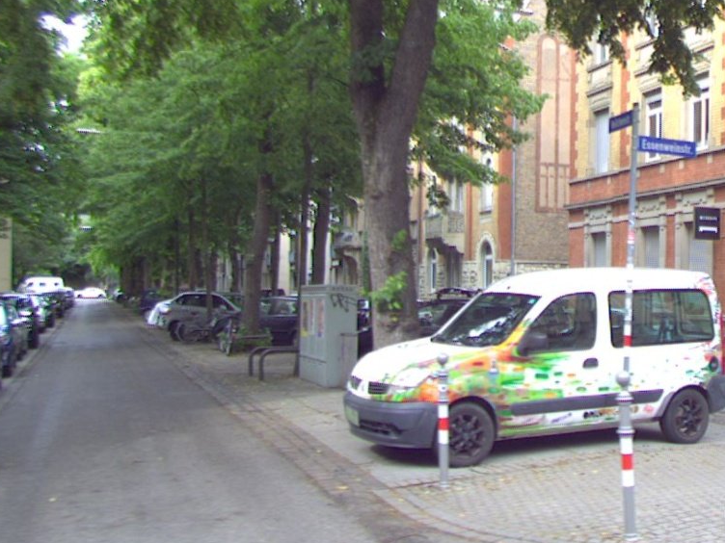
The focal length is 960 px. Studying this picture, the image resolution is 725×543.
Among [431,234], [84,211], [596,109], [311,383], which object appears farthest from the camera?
[431,234]

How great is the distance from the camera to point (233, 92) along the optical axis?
1621 centimetres

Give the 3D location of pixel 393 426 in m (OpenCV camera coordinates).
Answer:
(0.29, 1.30, 8.35)

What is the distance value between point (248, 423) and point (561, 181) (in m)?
28.4

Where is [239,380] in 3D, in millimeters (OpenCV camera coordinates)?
(-2099, 1864, 17495)

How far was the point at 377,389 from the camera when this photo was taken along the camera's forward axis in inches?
344

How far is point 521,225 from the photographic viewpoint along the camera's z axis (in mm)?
37475

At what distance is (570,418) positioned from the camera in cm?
885

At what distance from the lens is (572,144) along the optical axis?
31479mm

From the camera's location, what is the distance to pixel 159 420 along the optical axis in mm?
12384

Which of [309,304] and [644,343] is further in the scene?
[309,304]

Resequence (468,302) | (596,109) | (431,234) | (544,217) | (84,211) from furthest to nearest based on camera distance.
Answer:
(431,234)
(544,217)
(84,211)
(596,109)
(468,302)

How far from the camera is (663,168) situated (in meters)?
25.8

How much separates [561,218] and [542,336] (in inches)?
1192

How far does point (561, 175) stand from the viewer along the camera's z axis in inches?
1492

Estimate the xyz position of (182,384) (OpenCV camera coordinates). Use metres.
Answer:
(-2.98, 1.86, 17.01)

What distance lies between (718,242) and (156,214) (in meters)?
22.7

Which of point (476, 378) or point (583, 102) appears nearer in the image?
point (476, 378)

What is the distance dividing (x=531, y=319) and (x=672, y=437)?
6.36 ft

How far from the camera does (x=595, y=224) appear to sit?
29817mm

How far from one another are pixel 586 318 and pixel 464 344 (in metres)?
1.39

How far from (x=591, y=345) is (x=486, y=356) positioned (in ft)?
3.79

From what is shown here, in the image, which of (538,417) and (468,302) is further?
(468,302)
